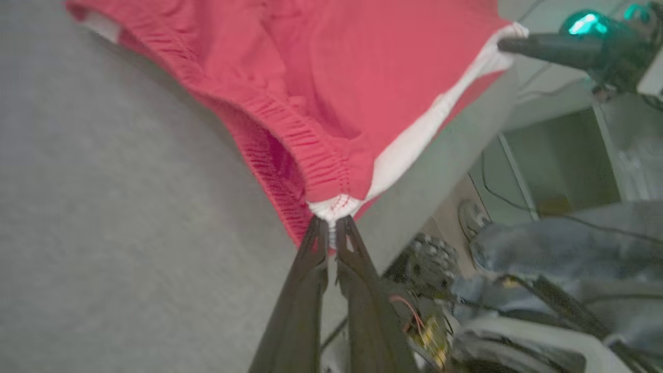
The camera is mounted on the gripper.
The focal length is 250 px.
### what is distance of the spot at pixel (474, 182) to the camera
Use cm.
105.3 cm.

### How far does the spot at pixel (110, 160) lie from the point of view of this shot? Use cm.
14.4 cm.

### Distance of the spot at pixel (206, 68) from camera < 6 cm? Write 1 for yes and 0 for no.
0

